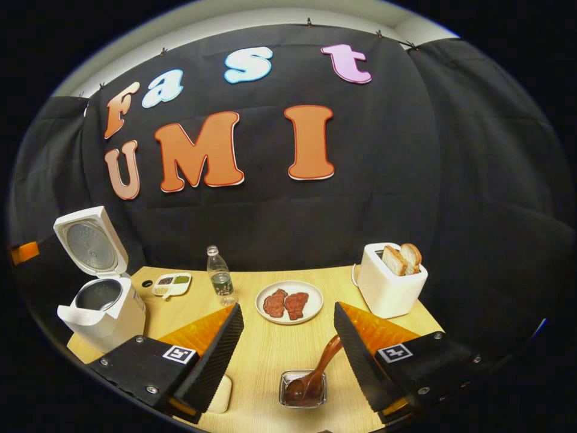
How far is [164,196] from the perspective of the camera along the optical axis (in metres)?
0.666

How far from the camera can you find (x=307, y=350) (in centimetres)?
34.0

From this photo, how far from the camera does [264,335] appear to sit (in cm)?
39.8

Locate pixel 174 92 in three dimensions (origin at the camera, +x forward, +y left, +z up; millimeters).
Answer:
(513, 451, 562)

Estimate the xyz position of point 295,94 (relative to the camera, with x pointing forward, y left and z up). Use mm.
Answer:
(549, -24, 486)

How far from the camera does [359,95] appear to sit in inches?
21.60

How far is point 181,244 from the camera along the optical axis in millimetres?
741

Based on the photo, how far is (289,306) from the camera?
48.9 cm

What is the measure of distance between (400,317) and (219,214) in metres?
0.713

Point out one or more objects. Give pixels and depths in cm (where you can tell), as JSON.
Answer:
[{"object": "small chopstick holder", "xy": [303, 391]}, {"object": "water bottle", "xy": [219, 276]}, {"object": "small divided dish", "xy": [172, 284], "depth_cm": 61.1}, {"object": "cooker", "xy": [103, 304]}, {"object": "wooden table", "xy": [262, 355], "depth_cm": 33.1}, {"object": "brown wooden spoon", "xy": [319, 368]}]

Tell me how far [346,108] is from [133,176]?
36.08 inches

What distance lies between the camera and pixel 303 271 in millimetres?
697

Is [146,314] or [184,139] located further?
[184,139]

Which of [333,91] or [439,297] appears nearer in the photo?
[333,91]

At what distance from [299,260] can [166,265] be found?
0.646 meters

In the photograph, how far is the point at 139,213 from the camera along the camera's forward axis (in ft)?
2.268

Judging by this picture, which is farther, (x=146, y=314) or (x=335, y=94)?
(x=335, y=94)

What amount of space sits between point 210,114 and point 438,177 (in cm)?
95.3
